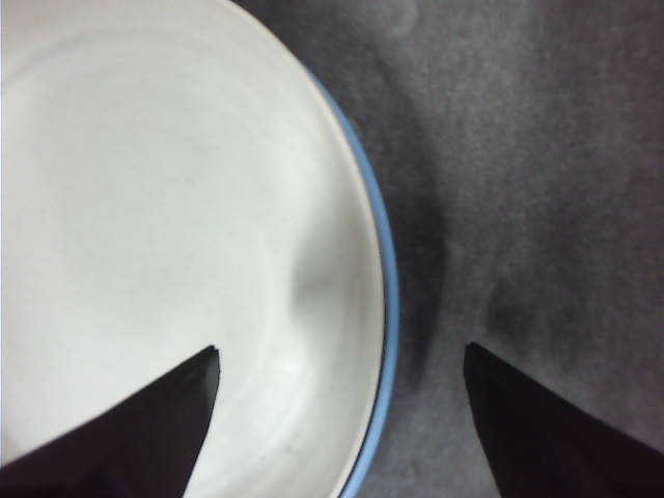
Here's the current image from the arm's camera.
To be in line with the white plate near column 156, row 206, the fingertips should slide 7.1 centimetres to the left.
The camera is separated from the white plate near column 156, row 206 by 17.8 centimetres.
The end-effector-frame vertical offset from the gripper line to the white plate near column 156, row 206 comes out to 2.2 centimetres up.
